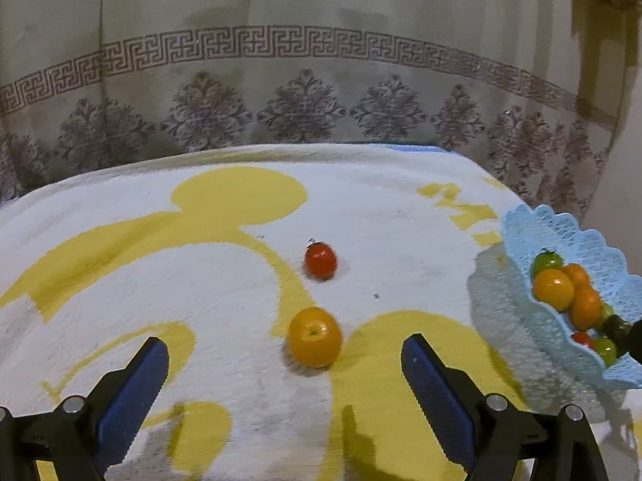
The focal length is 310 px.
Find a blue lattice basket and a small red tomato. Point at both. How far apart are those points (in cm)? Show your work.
Blue lattice basket: pixel (530, 232), depth ~ 23.7 cm
Small red tomato: pixel (319, 257), depth ~ 23.7 cm
Difference across the image ~ 21.9 cm
Depth difference = 23.7 - 23.7 = 0.0 cm
Straight-line distance = sqrt(difference across the image**2 + depth difference**2) = sqrt(21.9**2 + 0.0**2) = 21.9 cm
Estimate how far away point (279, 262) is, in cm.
25.8
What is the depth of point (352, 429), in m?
0.155
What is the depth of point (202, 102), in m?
0.420
